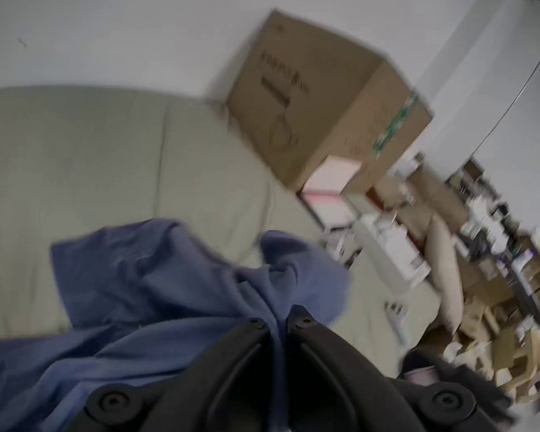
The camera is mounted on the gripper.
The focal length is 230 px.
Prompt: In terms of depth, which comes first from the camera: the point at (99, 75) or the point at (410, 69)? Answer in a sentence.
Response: In the depth comparison of the point at (99, 75) and the point at (410, 69), the closer one is the point at (99, 75).

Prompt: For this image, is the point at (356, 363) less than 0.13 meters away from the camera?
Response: Yes

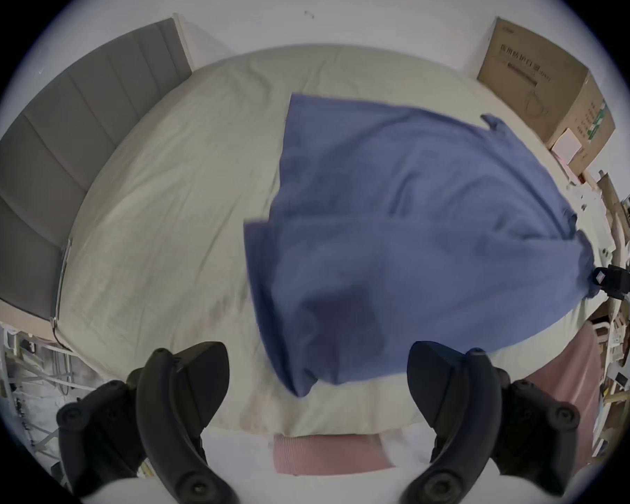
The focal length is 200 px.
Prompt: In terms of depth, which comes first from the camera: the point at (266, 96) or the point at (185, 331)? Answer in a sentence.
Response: In the depth comparison of the point at (266, 96) and the point at (185, 331), the closer one is the point at (185, 331).

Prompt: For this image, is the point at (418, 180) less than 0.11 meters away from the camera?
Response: No

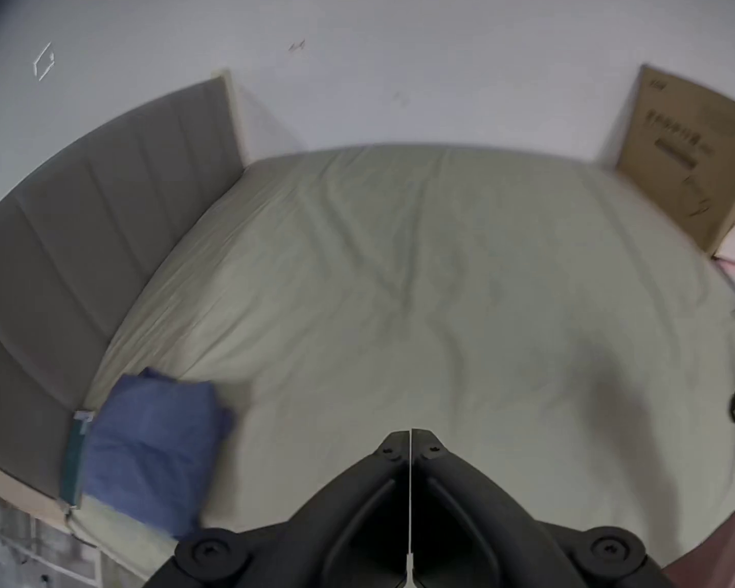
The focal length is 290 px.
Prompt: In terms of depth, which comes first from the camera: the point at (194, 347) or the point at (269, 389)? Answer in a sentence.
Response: In the depth comparison of the point at (194, 347) and the point at (269, 389), the closer one is the point at (269, 389).

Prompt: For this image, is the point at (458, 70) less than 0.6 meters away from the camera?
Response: No

